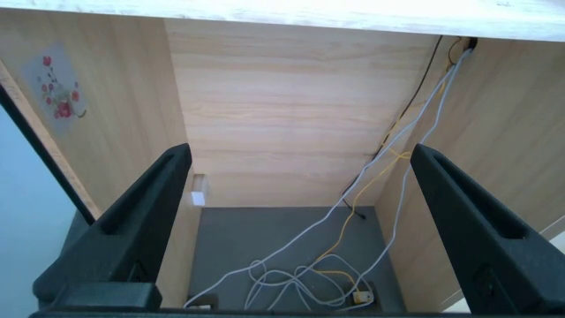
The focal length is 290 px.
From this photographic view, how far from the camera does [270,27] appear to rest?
0.713 meters

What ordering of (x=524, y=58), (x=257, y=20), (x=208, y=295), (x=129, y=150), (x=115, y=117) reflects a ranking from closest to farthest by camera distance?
(x=257, y=20) → (x=115, y=117) → (x=129, y=150) → (x=524, y=58) → (x=208, y=295)

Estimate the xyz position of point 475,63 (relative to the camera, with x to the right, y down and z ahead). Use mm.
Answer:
(472, -258, 726)

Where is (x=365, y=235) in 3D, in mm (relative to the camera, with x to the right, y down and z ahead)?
(331, 267, 1184)

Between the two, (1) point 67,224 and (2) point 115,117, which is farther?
(1) point 67,224

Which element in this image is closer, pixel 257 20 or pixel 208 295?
pixel 257 20

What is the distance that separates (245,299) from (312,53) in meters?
0.799

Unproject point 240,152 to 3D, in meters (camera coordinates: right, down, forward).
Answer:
(-0.139, -0.052, 0.992)

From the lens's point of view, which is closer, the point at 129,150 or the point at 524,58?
the point at 129,150

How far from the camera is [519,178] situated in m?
0.617

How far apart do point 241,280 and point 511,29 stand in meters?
1.000

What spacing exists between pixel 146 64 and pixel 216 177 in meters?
0.554

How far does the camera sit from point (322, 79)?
0.821 metres

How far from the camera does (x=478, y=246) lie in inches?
3.61

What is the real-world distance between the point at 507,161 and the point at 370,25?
0.602m

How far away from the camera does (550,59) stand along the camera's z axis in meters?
0.560

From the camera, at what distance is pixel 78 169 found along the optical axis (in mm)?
344

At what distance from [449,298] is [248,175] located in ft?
2.354

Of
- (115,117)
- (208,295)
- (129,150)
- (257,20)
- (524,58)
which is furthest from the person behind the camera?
(208,295)

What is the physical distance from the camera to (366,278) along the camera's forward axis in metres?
1.085

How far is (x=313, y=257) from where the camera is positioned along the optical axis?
1109 millimetres

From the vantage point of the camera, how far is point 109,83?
1.380 ft

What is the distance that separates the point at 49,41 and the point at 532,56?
0.793 metres
